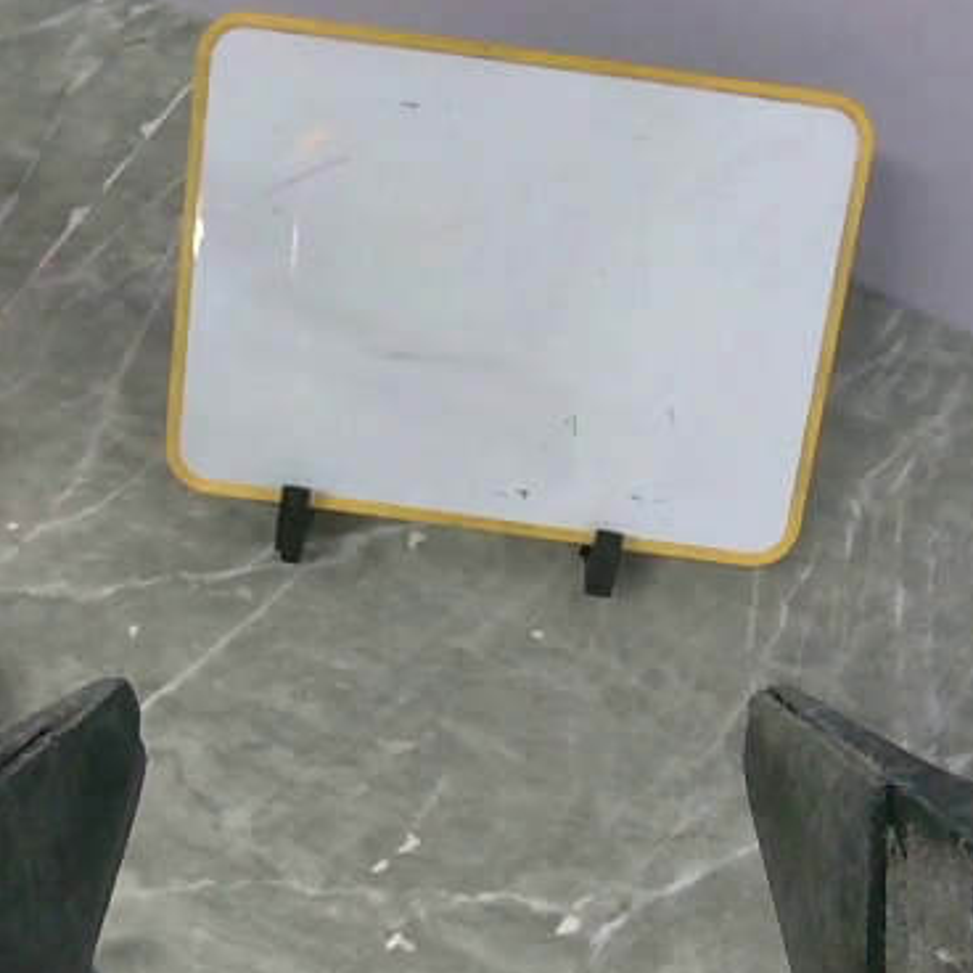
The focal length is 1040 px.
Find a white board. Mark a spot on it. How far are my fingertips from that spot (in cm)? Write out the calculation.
Where the fingertips would meet: at (460, 694), depth ≈ 14.9 cm
White board: at (506, 292), depth ≈ 46.9 cm
Ahead = object depth - fingertip depth = 46.9 - 14.9 = 32.0 cm
Right of the fingertips ≈ 1.4 cm
Down from the fingertips ≈ -14.5 cm
Straight-line distance = sqrt(ahead^2 + right^2 + down^2) = sqrt(32.0^2 + 1.4^2 + (-14.5)^2) = 35.2 cm
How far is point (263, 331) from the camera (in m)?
0.475
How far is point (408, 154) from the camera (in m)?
0.458
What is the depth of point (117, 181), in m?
0.590
